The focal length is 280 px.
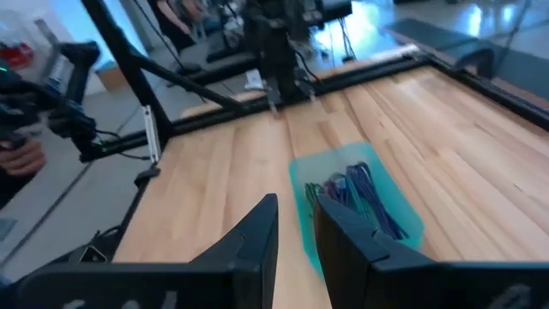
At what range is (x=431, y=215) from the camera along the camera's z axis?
0.361m

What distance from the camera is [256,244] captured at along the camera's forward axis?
2.61 inches

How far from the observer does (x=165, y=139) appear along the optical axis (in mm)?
776

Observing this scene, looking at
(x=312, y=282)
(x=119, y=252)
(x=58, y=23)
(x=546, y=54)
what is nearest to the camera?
(x=312, y=282)

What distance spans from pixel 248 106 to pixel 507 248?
23.92 inches

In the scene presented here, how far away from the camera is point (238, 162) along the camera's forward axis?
1.949 ft

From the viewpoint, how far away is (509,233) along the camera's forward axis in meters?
0.319

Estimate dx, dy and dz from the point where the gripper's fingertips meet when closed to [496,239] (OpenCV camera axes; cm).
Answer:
(24.7, 7.7, 20.7)

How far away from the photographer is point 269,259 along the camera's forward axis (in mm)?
76

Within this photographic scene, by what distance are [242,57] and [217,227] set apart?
772mm

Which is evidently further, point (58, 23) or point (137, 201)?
point (58, 23)

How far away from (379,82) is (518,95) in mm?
284

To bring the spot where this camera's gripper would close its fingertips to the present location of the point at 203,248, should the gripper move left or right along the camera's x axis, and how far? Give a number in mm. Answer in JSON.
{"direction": "left", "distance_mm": 116}

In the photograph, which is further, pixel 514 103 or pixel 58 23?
pixel 58 23

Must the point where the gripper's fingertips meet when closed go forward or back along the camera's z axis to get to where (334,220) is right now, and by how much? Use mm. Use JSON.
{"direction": "back", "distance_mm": 24}

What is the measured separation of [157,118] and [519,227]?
761mm

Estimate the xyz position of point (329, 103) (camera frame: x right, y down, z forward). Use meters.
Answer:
(0.144, -0.132, 0.692)

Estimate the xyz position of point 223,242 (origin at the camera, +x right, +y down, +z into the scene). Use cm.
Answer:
(-1.2, 2.1, 6.7)

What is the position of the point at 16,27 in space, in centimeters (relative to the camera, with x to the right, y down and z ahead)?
(-349.5, -177.3, 378.9)

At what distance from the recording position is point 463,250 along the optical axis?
0.316 metres

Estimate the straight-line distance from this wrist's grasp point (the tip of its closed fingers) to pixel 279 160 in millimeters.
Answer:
450

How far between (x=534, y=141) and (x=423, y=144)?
0.150 metres

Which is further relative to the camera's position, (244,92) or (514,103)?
(244,92)

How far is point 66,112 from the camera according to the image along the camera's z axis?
69.0cm

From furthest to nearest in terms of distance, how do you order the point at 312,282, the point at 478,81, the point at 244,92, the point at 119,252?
the point at 244,92, the point at 478,81, the point at 119,252, the point at 312,282

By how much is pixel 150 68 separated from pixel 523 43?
3098mm

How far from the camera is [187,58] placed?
3.885ft
